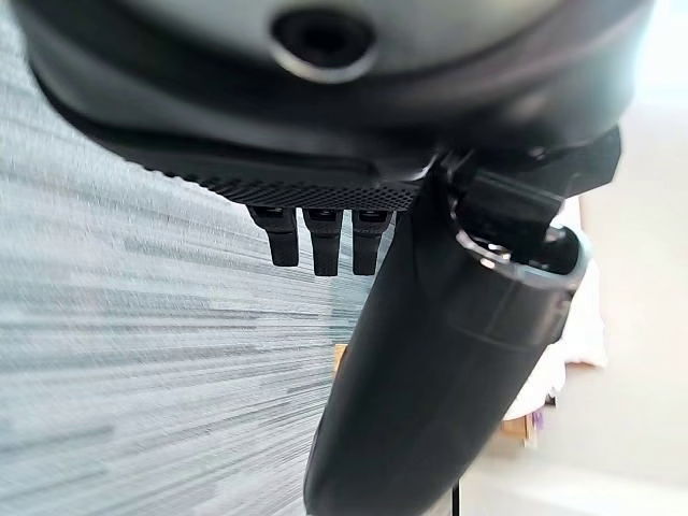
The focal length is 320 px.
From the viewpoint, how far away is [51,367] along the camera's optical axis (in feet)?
1.764

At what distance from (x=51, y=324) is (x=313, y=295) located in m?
0.655

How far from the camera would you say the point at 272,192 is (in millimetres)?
90

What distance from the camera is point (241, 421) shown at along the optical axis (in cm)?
84.2

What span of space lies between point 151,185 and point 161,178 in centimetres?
2.7

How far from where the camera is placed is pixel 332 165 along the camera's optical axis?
6.2 centimetres

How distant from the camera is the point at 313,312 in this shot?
3.566 feet

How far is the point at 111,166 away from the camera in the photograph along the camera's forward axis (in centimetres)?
62.0

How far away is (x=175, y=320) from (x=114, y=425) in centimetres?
21.4

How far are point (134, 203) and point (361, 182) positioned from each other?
743mm

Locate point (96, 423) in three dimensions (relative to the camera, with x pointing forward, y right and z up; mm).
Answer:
(585, -474, -275)

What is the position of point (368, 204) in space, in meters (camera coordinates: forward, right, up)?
(0.098, 0.003, 0.020)

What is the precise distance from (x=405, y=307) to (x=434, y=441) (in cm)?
3.6

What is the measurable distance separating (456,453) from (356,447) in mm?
27

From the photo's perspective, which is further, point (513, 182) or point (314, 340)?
point (314, 340)

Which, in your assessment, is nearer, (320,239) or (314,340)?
(320,239)

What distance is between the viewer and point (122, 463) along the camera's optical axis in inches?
24.27

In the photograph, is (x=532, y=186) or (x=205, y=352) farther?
(x=205, y=352)

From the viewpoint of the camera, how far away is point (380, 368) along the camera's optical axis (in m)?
0.083

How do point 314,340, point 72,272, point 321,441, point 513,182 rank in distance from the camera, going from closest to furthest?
point 513,182, point 321,441, point 72,272, point 314,340

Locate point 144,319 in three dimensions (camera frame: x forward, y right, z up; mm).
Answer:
(657, -432, -100)

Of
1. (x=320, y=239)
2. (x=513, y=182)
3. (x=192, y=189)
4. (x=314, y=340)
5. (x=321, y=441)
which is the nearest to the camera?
(x=513, y=182)

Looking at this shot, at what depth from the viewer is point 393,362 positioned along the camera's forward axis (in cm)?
8.0
